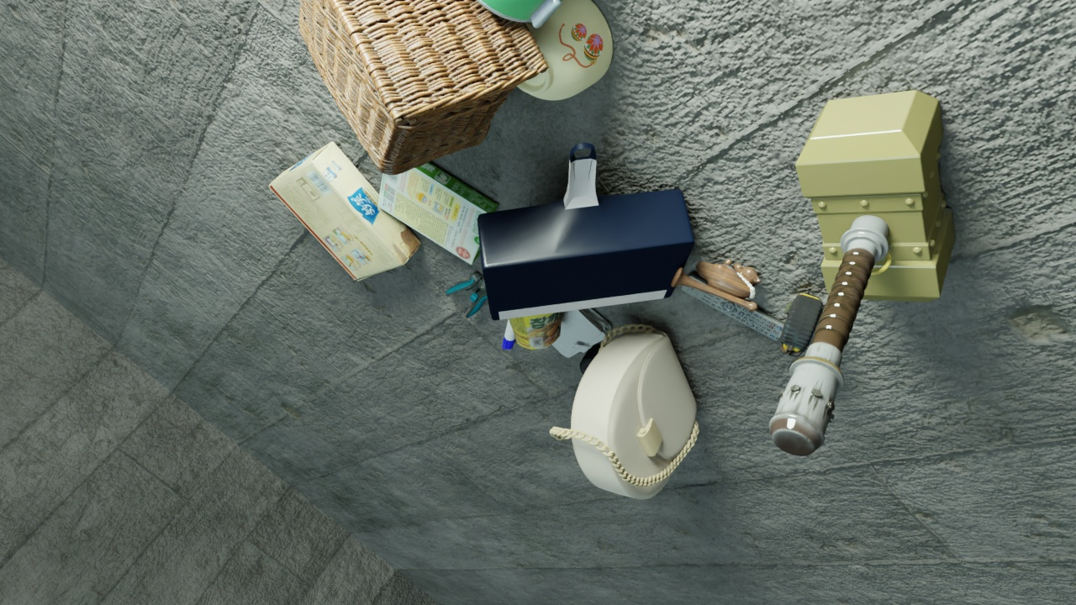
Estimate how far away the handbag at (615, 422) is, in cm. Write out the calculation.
Edge pixels: (670, 340), (585, 476)
Physical size ≈ 22.2 cm
Size in the image = sqrt((670 - 585)^2 + (476 - 340)^2) = 160 px
Focal length ≈ 770 px
Depth = focal length * physical size / size in the image = 770 * 22.2 / 160 = 106.8 cm
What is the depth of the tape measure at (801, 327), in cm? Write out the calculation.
Edge pixels: (810, 294), (789, 354)
Physical size ≈ 7.2 cm
Size in the image = sqrt((810 - 789)^2 + (354 - 294)^2) = 64 px
Depth = focal length * physical size / size in the image = 770 * 7.2 / 64 = 86.6 cm
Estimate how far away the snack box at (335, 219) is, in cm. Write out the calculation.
Edge pixels: (298, 161), (395, 268)
Physical size ≈ 22.5 cm
Size in the image = sqrt((395 - 298)^2 + (268 - 161)^2) = 144 px
Depth = focal length * physical size / size in the image = 770 * 22.5 / 144 = 120.3 cm
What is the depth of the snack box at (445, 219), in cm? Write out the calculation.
Edge pixels: (381, 174), (478, 235)
Physical size ≈ 16.2 cm
Size in the image = sqrt((478 - 381)^2 + (235 - 174)^2) = 115 px
Depth = focal length * physical size / size in the image = 770 * 16.2 / 115 = 108.5 cm
